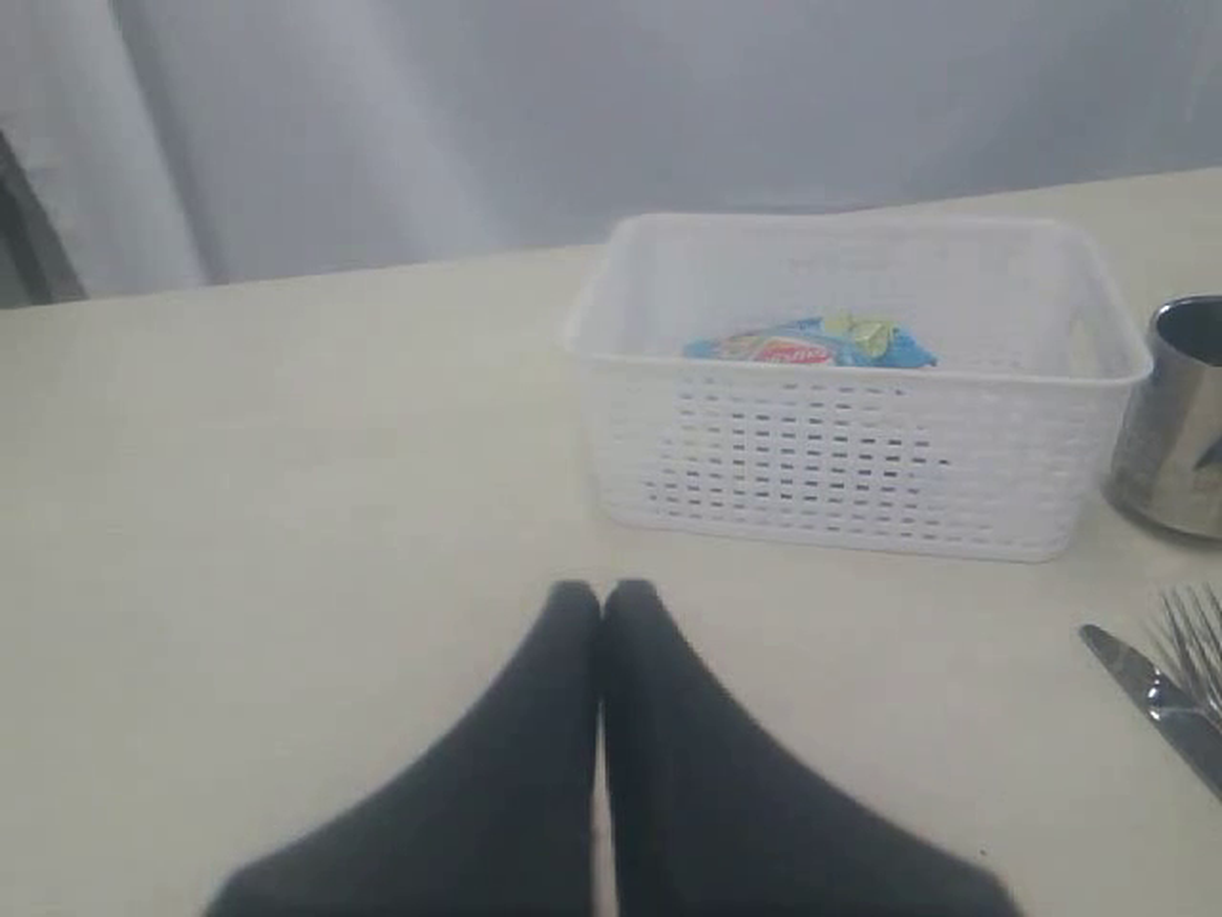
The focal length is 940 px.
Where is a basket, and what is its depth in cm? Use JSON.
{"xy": [969, 457], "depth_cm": 35.0}
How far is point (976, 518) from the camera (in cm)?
37.0
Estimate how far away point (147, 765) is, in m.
0.327
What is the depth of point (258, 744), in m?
0.331
